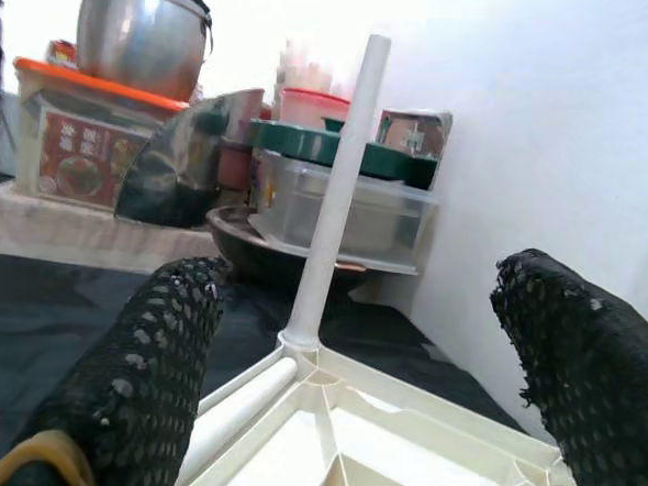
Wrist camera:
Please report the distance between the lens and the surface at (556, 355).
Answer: 0.077 m.
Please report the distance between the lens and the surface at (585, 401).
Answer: 0.069 m.
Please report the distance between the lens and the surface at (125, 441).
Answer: 0.059 m.
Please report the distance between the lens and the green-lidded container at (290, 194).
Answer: 0.717 m.
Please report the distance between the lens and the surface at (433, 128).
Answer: 0.810 m.
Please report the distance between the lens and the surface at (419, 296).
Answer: 0.781 m.
